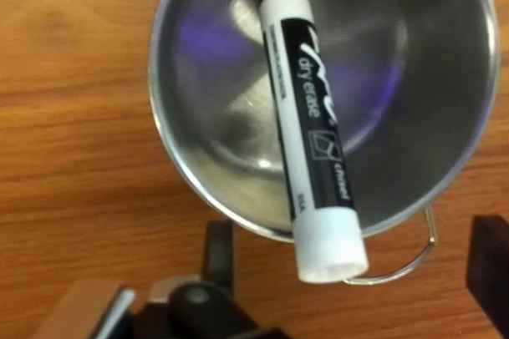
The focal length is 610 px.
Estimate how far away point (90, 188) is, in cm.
23.5
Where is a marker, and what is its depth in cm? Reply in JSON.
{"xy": [308, 106], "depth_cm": 14.2}
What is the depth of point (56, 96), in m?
0.224
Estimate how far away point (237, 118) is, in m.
0.227
